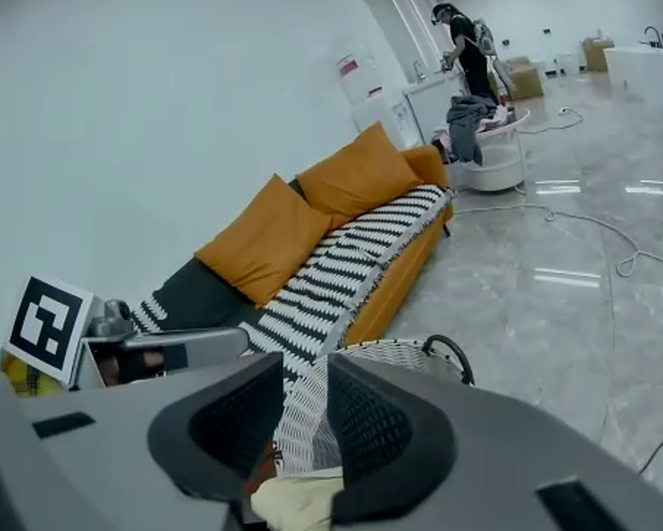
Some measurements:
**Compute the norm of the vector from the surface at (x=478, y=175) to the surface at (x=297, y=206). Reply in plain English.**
The real-world distance between the surface at (x=478, y=175) and the surface at (x=297, y=206) is approximately 110.8 centimetres.

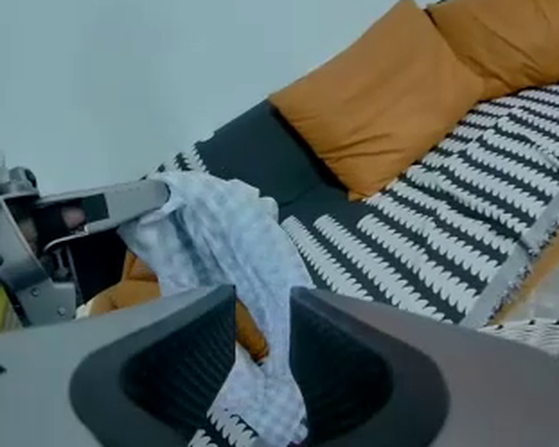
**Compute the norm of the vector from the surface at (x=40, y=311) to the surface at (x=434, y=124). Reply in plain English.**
The real-world distance between the surface at (x=40, y=311) and the surface at (x=434, y=124) is approximately 75.2 centimetres.

